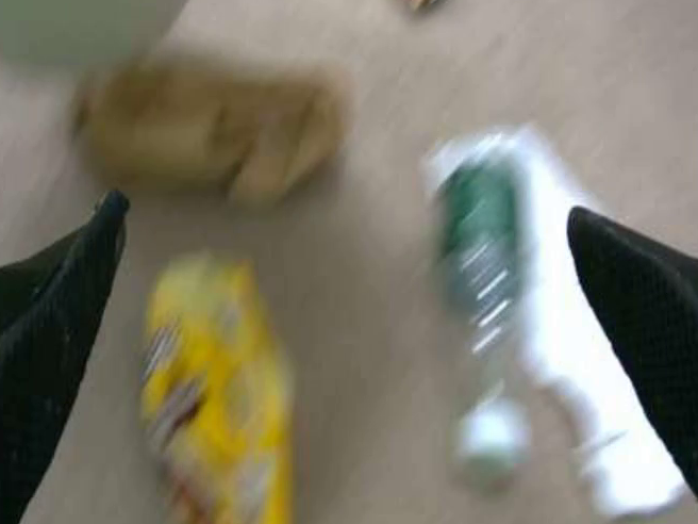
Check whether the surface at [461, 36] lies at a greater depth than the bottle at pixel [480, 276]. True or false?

True.

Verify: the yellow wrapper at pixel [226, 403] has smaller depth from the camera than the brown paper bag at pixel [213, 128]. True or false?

True.

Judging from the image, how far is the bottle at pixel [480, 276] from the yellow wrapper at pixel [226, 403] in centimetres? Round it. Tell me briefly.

roughly 18 cm

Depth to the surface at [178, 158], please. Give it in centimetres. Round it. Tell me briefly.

33 cm from the camera.

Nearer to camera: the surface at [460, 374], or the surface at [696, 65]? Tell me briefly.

The surface at [460, 374] sits closer.

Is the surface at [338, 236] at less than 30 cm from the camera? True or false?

False.

